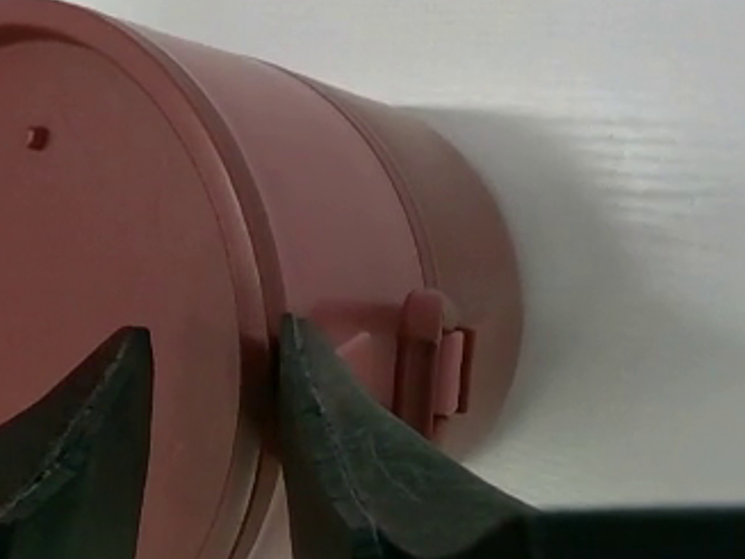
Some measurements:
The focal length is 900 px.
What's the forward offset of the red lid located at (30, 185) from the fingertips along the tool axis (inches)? 2.0 in.
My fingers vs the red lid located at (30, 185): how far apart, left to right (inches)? 1.6 in left.
